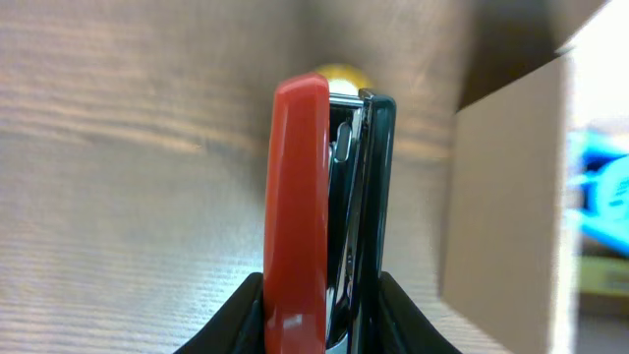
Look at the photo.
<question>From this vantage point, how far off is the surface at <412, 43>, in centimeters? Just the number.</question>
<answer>23.5</answer>
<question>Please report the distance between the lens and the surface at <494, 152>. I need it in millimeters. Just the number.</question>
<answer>176</answer>
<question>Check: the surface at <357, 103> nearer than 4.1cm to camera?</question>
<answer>No</answer>
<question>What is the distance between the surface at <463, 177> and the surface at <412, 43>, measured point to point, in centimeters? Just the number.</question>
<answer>10.5</answer>
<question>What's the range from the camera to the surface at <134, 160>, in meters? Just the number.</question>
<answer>0.213</answer>
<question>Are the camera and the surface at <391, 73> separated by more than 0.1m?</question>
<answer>Yes</answer>
